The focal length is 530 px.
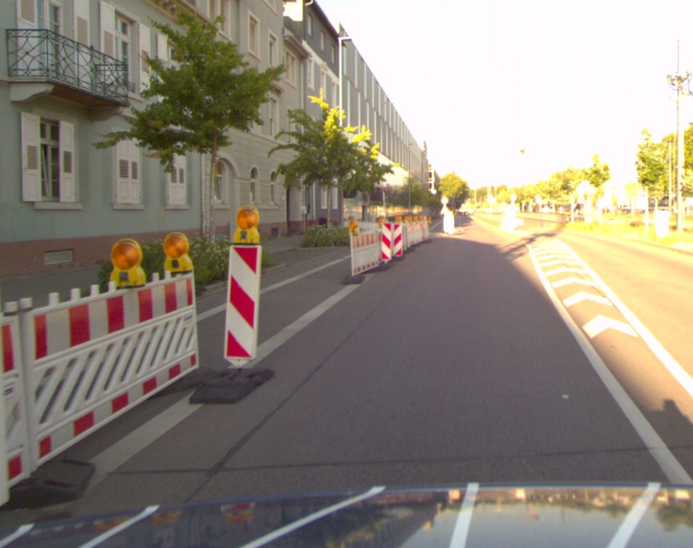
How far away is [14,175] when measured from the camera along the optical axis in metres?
13.6

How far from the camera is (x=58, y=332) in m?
3.97

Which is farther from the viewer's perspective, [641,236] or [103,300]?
[641,236]

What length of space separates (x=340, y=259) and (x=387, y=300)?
9.52 metres

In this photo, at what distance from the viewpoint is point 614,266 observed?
12788 millimetres

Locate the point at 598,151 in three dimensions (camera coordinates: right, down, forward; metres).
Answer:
(19.14, -9.08, 36.62)

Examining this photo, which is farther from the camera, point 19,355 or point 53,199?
point 53,199

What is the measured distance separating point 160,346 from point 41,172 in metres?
11.4

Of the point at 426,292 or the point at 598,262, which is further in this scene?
the point at 598,262

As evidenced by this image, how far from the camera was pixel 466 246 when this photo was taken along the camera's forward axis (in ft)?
76.8

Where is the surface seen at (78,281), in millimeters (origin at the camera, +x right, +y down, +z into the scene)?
(-5699, 66, 13950)

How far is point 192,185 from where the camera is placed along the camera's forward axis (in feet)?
69.0

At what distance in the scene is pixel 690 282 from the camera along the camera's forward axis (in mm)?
9493

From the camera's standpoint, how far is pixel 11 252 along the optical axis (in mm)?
13663

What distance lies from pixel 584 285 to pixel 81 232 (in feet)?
41.7

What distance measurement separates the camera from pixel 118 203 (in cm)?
1707

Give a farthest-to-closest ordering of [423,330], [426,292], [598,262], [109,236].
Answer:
[109,236] > [598,262] > [426,292] > [423,330]

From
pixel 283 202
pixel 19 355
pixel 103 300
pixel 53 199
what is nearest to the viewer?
pixel 19 355

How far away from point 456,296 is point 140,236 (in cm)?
1145

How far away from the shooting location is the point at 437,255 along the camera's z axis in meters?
19.2

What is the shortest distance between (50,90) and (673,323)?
1344cm

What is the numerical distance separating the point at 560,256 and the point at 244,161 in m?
15.1

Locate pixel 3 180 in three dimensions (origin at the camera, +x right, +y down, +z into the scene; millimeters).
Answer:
(-6977, -2096, 13358)
